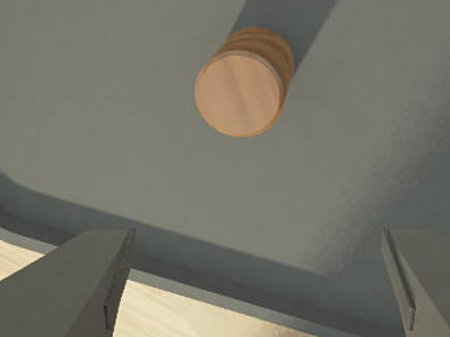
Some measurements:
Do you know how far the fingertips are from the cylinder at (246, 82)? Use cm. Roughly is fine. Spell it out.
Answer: Nine centimetres.
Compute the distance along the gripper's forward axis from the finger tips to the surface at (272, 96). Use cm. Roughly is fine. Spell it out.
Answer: Nine centimetres.
